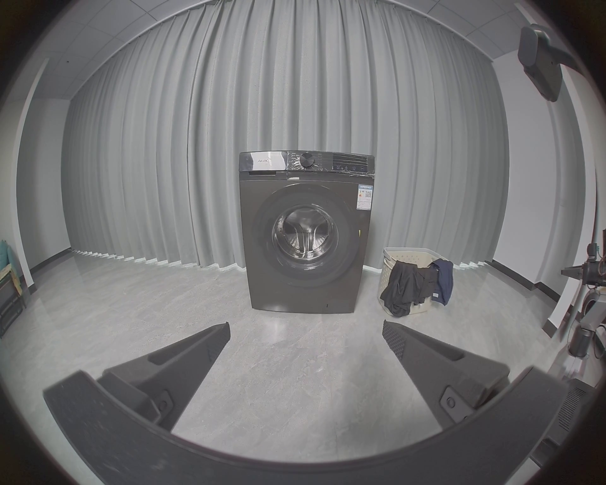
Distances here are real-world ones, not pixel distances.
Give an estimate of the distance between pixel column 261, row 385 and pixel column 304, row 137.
~147 cm
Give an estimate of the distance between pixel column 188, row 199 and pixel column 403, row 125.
~188 cm
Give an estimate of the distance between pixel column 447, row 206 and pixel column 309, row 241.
~153 cm
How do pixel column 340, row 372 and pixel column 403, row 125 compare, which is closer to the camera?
Pretty sure it's pixel column 340, row 372.
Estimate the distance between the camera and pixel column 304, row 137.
Maybe 109 cm.
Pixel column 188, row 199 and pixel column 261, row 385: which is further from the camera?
Pixel column 188, row 199 is deeper.
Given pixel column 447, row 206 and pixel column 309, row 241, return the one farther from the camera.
Pixel column 447, row 206 is further.
